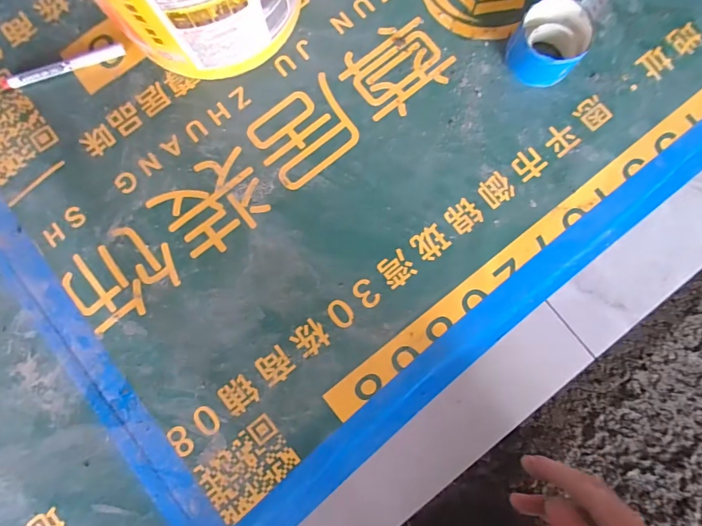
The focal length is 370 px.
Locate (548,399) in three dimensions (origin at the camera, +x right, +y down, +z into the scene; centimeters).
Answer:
(21.1, 14.5, 39.3)

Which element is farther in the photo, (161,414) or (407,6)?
(407,6)

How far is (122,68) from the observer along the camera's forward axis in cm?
43.6

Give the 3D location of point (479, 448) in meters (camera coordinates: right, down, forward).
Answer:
(0.133, 0.192, 0.382)

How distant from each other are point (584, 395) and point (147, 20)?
1.841 feet

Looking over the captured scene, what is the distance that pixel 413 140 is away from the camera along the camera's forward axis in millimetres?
419

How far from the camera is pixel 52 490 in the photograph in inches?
15.07

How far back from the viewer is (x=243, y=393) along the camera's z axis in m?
0.39

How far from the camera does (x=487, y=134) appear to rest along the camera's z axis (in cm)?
41.7

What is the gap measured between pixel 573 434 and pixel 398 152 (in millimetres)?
349

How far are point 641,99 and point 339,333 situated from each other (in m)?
0.42

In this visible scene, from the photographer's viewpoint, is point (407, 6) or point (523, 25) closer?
point (523, 25)

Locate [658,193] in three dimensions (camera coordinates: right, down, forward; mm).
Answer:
(336, -75, 406)

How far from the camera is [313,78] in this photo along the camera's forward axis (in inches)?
16.89

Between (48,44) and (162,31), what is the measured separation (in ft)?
0.66

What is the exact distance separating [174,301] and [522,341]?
37.8 centimetres

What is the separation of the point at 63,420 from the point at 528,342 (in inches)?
19.55

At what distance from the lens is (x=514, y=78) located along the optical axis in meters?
0.42

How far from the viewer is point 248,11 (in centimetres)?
35.9

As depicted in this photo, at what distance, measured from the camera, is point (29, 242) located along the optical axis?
415mm
